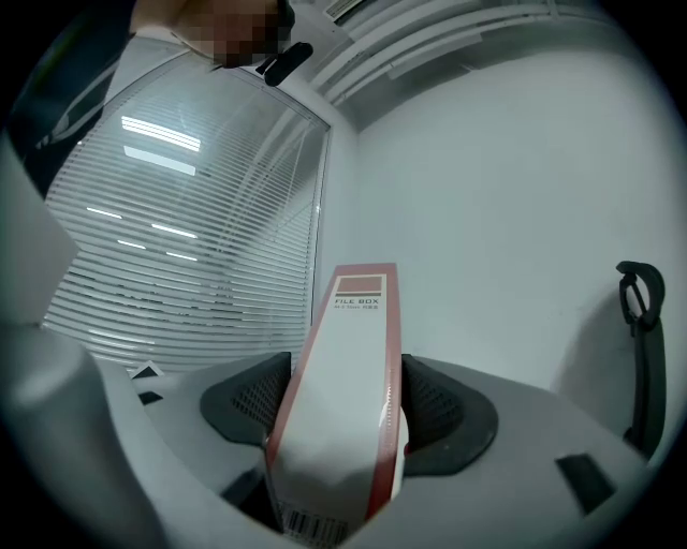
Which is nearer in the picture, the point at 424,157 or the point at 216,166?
the point at 216,166

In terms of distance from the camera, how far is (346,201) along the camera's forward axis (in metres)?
0.910

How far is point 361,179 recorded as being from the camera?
3.342ft

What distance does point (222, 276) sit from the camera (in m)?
0.445

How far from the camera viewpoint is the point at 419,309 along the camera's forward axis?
24.61 inches

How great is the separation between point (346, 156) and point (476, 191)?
87.8 cm

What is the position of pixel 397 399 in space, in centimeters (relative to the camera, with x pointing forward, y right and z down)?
(6.2, 2.4, 5.8)

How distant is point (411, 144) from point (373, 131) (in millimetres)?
496

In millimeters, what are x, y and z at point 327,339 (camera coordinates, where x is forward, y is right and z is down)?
(93, -10, 39)

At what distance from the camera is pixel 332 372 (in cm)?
7.6

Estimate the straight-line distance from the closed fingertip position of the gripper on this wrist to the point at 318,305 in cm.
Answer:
56.6

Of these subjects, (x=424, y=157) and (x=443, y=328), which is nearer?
(x=443, y=328)

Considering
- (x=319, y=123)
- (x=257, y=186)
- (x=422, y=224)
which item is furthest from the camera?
(x=319, y=123)

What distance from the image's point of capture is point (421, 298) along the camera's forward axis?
2.057ft

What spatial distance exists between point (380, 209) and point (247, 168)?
681mm

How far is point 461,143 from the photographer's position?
57.5 centimetres

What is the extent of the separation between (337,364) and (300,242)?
68.0cm

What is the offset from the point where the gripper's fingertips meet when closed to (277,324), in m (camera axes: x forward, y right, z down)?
(0.455, -0.244, 0.132)

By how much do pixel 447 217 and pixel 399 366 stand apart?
2.382ft

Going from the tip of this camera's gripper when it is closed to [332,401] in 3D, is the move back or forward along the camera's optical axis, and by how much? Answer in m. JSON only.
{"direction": "back", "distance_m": 0.042}

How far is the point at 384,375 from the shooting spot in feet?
0.233

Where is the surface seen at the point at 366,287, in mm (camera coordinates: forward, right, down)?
(113, 15, 10)

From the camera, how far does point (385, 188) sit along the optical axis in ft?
2.828

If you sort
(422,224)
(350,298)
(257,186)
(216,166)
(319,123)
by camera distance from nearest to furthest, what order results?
(350,298), (216,166), (257,186), (422,224), (319,123)

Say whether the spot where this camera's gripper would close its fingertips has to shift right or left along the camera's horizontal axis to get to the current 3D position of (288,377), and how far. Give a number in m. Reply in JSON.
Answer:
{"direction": "left", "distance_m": 0.027}

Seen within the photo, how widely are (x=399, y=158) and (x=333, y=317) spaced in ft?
3.559

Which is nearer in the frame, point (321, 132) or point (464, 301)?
point (464, 301)
